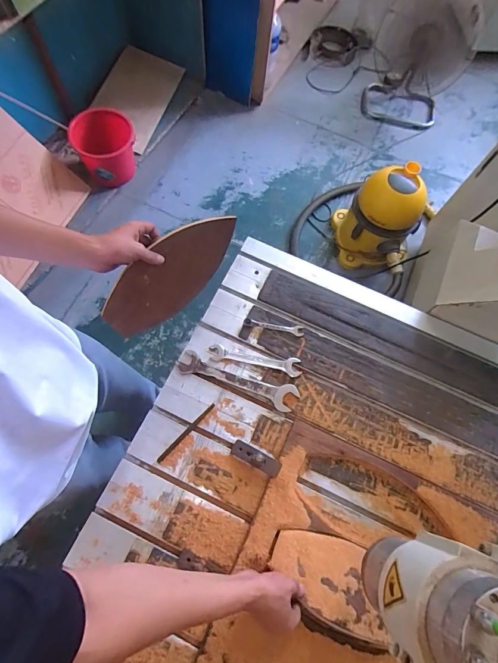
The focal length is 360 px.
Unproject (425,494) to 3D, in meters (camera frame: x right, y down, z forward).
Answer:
(0.332, 0.306, 0.669)

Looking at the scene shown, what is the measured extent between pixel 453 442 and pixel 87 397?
0.70 m

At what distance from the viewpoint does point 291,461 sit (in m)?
0.67

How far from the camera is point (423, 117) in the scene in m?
2.14

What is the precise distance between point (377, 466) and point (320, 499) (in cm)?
12.9

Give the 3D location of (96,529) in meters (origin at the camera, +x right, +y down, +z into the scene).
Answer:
(-0.267, 0.347, 0.623)

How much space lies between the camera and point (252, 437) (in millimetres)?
699

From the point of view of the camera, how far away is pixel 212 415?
0.71 metres

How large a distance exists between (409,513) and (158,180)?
1.77m

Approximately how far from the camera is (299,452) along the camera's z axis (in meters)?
0.68

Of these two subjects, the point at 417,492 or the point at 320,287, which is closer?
the point at 417,492

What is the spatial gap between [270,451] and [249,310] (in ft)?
0.98

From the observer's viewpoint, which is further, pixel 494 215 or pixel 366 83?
pixel 366 83

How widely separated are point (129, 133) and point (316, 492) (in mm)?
1631

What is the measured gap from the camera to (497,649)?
0.917 ft

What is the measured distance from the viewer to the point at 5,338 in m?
0.36

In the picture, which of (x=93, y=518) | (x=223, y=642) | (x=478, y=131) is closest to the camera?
(x=223, y=642)

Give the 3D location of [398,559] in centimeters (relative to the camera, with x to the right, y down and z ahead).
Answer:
(16.9, 25.8, 40.3)

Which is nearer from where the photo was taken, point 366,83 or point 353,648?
point 353,648

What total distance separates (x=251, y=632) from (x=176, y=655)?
0.12 m

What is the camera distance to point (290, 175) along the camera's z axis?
1929 millimetres

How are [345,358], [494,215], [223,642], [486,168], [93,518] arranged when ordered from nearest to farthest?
[223,642] → [93,518] → [345,358] → [494,215] → [486,168]

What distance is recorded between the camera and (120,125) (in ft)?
5.17
